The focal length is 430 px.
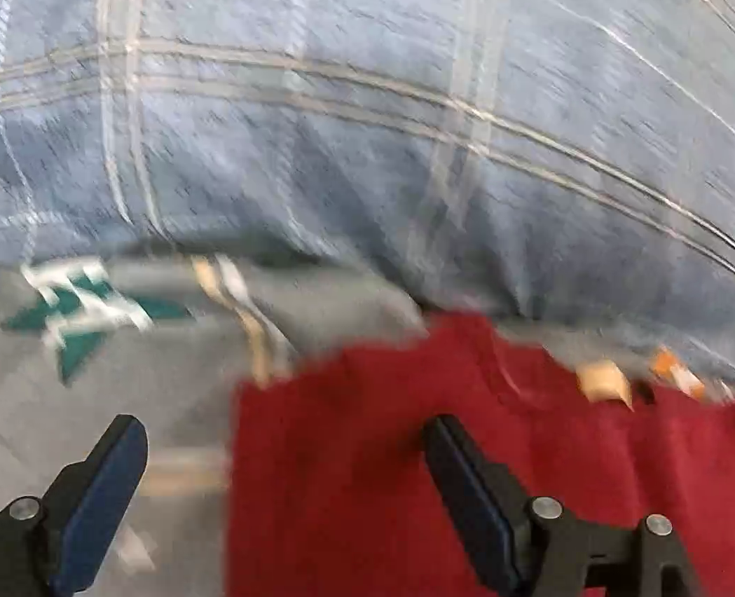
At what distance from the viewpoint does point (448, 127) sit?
18.2cm

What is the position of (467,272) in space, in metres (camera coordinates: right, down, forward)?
(0.056, -0.014, 0.236)

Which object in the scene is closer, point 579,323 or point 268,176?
point 268,176

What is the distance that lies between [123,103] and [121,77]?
12mm

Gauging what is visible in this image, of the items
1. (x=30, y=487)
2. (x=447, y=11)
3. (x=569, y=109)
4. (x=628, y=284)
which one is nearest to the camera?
(x=30, y=487)

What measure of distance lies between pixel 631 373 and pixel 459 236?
0.162 m

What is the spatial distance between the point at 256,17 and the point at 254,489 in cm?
18.1

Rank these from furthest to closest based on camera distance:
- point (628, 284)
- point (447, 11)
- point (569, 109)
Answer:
point (628, 284) → point (569, 109) → point (447, 11)

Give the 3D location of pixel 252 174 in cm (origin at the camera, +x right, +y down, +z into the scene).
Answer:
(-4.9, -5.5, 17.8)

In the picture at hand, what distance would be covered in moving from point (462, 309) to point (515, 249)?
5.1 cm

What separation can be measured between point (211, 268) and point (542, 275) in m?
0.183

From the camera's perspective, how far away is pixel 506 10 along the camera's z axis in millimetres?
161

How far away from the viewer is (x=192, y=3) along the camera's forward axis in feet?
0.449

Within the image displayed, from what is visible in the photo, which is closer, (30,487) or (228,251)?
(30,487)

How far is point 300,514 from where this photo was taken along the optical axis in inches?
4.75

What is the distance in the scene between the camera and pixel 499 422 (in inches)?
6.32

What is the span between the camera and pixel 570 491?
0.488 feet

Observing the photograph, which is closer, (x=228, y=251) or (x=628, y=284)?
(x=228, y=251)

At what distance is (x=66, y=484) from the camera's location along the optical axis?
66mm

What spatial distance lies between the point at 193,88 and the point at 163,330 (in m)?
0.111

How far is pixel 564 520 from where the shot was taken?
7.1 centimetres

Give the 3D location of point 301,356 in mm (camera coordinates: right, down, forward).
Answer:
(-29, 26, 189)

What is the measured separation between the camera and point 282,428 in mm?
140
